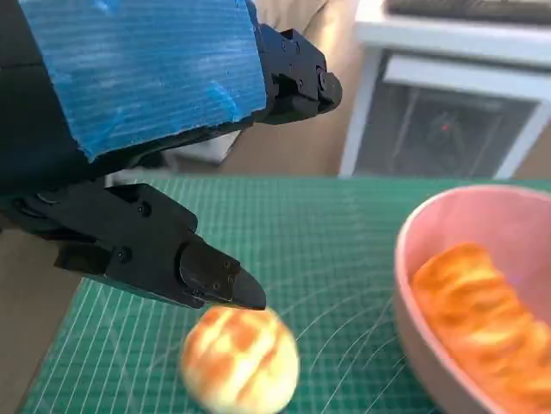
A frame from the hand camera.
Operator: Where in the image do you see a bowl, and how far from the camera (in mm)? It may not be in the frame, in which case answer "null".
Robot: (422, 328), 168 millimetres
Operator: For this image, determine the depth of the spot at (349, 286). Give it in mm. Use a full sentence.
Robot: The estimated depth of the spot at (349, 286) from the camera is 305 millimetres.
